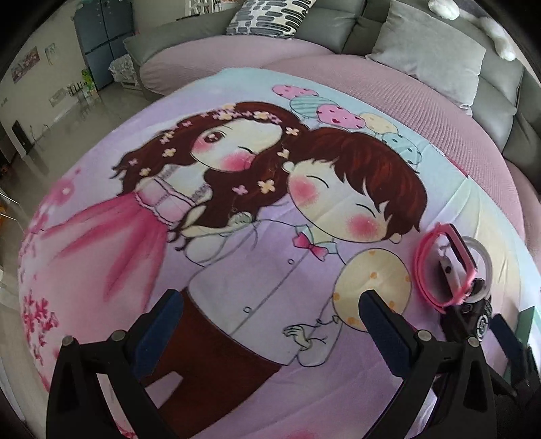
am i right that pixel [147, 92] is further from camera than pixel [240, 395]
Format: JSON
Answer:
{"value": true}
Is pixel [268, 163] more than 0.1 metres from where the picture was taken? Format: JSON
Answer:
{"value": true}
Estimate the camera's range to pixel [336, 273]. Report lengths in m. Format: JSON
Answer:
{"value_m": 0.135}
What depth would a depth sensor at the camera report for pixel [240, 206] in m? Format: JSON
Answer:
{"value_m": 0.156}
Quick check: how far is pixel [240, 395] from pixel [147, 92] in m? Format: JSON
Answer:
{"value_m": 1.230}
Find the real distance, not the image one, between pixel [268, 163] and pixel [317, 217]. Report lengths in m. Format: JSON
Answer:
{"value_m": 0.065}
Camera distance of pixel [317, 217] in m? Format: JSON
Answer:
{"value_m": 0.153}
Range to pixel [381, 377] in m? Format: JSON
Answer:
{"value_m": 0.099}
